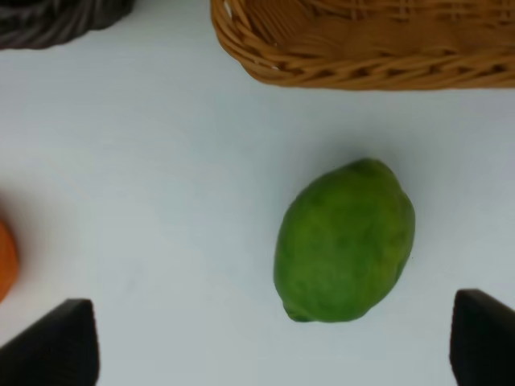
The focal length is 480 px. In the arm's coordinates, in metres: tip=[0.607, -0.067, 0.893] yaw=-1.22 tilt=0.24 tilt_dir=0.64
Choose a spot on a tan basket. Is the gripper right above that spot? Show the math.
Tan basket: at (349, 44)
Where the gripper would land: (283, 217)
Offset right in the picture ≈ 0.032 m
Offset up in the picture ≈ 0.083 m
Picture right, in the arm's axes = (cos(yaw), sin(yaw)) = (cos(-1.22), sin(-1.22)) = (0.344, -0.939)
Picture up, in the arm's axes = (-sin(yaw), cos(yaw)) = (0.939, 0.344)
Move = offset right × picture right + offset up × picture up = 0.032 × (0.344, -0.939) + 0.083 × (0.939, 0.344) = (0.089, -0.001) m
Goal = tip + move = (0.607, -0.067) + (0.089, -0.001) = (0.696, -0.068) m
Distance to move = √(0.089² + (-0.001)²) = 0.089 m
Lined up (within 0.02 m)? 0.089 ≥ 0.02, so no
